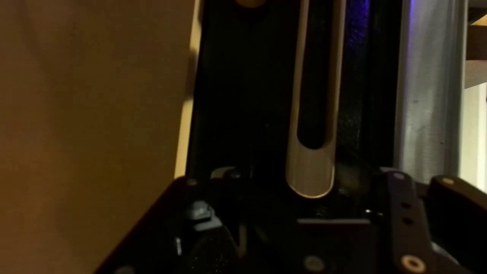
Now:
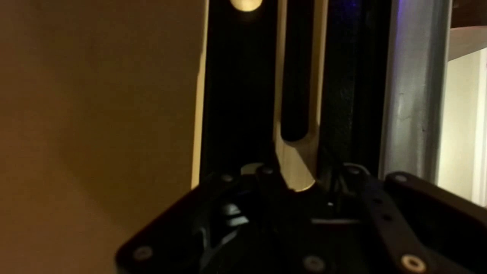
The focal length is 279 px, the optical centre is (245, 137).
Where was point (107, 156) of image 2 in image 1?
[81, 153]
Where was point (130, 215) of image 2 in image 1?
[101, 224]
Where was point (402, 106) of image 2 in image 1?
[417, 114]
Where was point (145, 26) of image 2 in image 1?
[136, 13]
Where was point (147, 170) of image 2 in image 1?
[125, 171]
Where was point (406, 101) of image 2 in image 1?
[421, 109]
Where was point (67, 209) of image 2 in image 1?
[28, 213]
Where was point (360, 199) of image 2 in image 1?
on the gripper
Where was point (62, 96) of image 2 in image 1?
[37, 83]
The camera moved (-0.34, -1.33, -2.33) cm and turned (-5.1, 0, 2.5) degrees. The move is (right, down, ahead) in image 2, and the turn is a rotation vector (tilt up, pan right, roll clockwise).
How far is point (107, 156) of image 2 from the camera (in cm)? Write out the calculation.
Match in image 1: (81, 153)
Lens distortion: small
Without the rotation = (81, 153) rotated by (5.1, 0, -2.5) degrees = (82, 135)
Shift in x = 82 - 107 = -25 px
Pixels from centre = 82 - 245 = -163 px
Depth = (focal length · move right - pixels from centre · move ahead) / shift = (279 · (-0.34) - (-163) · (-2.33)) / (-25) = (-94.86 - 379.79) / (-25) = -474.65 / (-25) = 19.0 cm
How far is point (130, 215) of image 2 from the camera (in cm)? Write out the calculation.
Match in image 1: (101, 224)
Lens distortion: small
Without the rotation = (101, 224) rotated by (5.1, 0, -2.5) degrees = (108, 203)
Shift in x = 108 - 130 = -22 px
Pixels from centre = 108 - 245 = -137 px
Depth = (focal length · move right - pixels from centre · move ahead) / shift = (279 · (-0.34) - (-137) · (-2.33)) / (-22) = (-94.86 - 319.21) / (-22) = -414.07 / (-22) = 18.8 cm
